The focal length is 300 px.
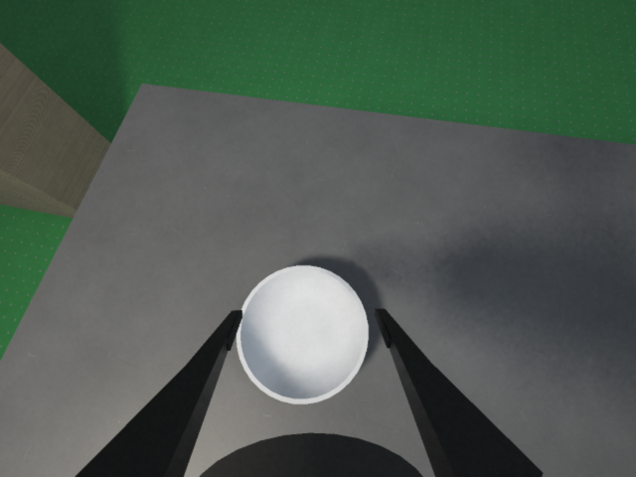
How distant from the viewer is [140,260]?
0.27m

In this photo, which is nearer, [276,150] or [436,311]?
[436,311]

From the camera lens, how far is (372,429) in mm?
219

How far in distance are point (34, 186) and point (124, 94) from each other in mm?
707

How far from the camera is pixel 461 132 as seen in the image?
0.982 ft

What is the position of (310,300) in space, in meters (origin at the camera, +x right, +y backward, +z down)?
(-0.006, -0.248, 0.051)

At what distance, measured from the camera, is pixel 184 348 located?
0.24 meters

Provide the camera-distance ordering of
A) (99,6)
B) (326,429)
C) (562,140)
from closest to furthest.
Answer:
(326,429) < (562,140) < (99,6)

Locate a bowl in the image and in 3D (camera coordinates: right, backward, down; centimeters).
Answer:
[302, 335], at (-1.2, -23.9, 7.6)

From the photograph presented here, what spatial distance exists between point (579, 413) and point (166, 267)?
338mm

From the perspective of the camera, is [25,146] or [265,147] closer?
[265,147]

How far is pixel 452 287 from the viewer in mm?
249

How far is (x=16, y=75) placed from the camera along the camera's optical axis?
82.0cm

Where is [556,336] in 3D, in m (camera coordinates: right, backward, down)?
(0.182, -0.233, 0.075)

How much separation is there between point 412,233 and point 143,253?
0.24m

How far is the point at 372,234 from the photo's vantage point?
26.9cm

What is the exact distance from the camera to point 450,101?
1.29 metres

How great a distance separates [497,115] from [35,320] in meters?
1.51
